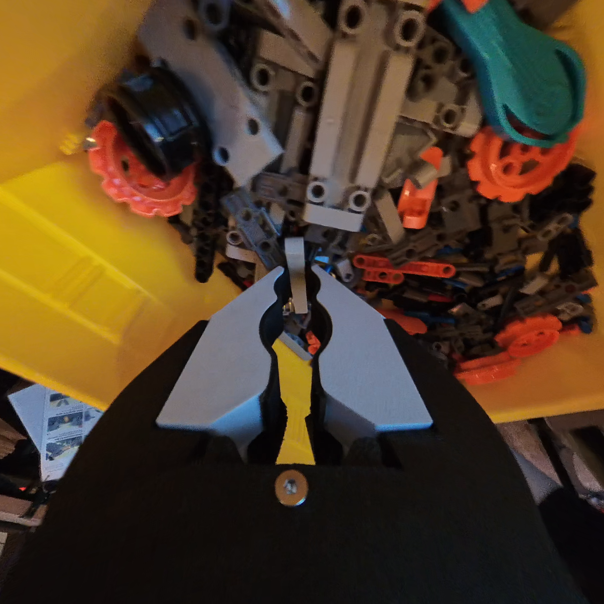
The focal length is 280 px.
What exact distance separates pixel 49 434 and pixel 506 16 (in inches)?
47.84

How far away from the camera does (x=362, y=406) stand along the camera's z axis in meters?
0.07

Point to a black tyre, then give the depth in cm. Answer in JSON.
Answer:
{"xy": [157, 116], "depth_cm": 8.4}

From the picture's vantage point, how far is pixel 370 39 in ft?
0.27

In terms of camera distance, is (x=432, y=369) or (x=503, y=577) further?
(x=432, y=369)

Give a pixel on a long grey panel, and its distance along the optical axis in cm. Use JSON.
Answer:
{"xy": [360, 102], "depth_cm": 9.1}

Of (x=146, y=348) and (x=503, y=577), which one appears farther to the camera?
(x=146, y=348)

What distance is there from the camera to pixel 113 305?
0.13 metres

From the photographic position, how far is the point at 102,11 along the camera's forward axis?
72mm

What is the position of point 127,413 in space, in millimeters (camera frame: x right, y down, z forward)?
(-42, 26, 68)

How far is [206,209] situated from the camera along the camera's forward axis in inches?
5.08

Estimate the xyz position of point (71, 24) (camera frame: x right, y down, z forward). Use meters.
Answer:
(-0.059, -0.071, 0.069)

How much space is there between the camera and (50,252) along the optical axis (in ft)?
0.37

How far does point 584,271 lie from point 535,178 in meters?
0.08

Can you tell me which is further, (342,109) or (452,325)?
(452,325)

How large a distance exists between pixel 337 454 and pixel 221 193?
17.2 centimetres

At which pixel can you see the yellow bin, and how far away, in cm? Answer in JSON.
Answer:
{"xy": [38, 228], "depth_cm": 11.2}

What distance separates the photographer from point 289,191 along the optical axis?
11.3cm

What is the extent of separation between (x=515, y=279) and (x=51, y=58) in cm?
21.5

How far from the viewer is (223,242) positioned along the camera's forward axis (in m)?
0.15

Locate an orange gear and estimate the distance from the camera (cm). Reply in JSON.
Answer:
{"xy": [135, 181], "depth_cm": 11.0}
